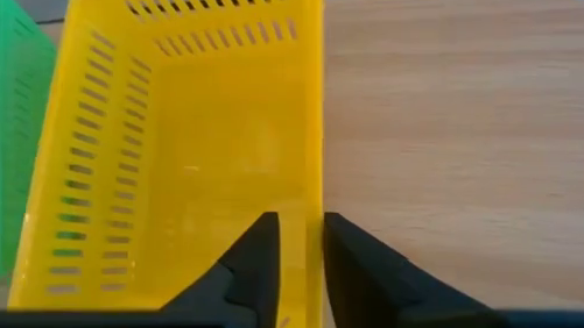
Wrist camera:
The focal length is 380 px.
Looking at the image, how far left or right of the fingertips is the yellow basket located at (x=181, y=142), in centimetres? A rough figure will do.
I'd say 6 centimetres to the left.
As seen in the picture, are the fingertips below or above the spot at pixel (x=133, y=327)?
The fingertips appear above the spot at pixel (x=133, y=327) in the picture.
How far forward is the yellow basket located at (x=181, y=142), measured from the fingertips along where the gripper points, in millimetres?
Still 103 millimetres.
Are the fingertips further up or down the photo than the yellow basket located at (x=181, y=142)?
In the photo, the fingertips appear further down.
